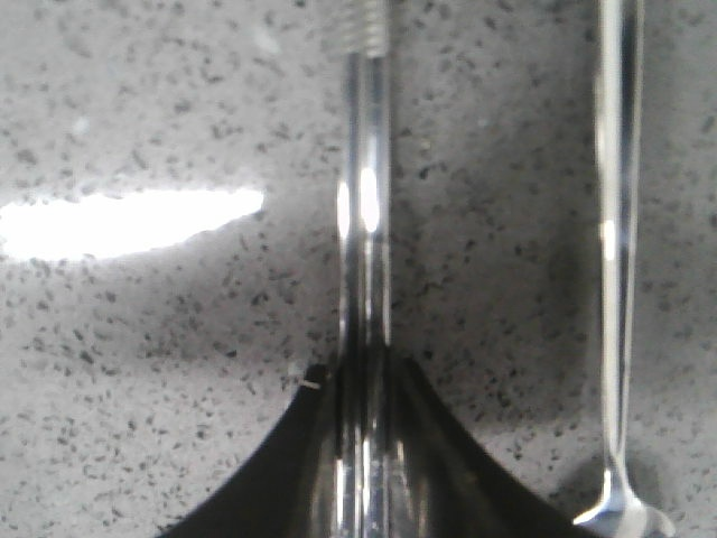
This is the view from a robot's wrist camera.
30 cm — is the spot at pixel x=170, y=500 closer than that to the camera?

yes

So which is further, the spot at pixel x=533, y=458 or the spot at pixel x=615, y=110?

The spot at pixel x=533, y=458 is further.

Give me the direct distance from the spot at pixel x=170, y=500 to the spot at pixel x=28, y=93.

That's roughly 9.5 cm.

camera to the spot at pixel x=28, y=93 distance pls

Roughly 10.2 cm from the viewpoint.

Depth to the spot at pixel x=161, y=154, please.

Close to 10.7 cm.

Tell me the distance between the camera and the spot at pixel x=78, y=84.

The depth is 10.2 cm.

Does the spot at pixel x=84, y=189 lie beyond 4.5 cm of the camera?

yes

